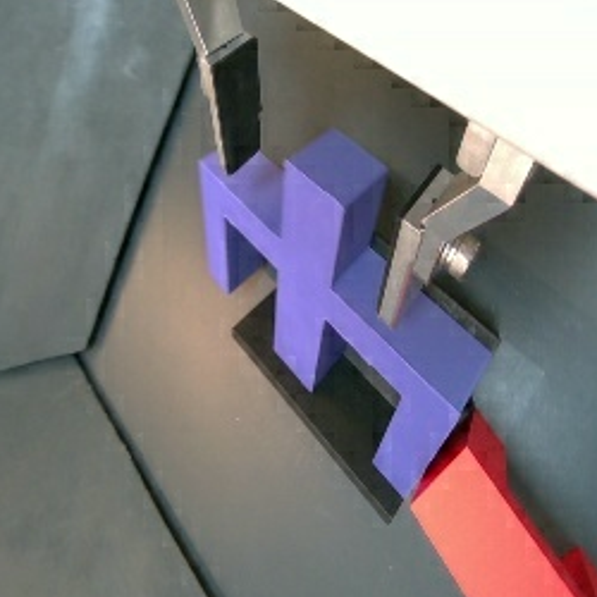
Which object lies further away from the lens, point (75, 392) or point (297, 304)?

I'd go with point (75, 392).

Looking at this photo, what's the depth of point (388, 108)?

Estimated at 9 inches.

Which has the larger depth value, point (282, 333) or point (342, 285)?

It's point (282, 333).

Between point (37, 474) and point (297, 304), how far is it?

That's roughly 11 inches.

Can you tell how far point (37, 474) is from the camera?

Depth: 12 inches.

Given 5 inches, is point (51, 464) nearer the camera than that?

no

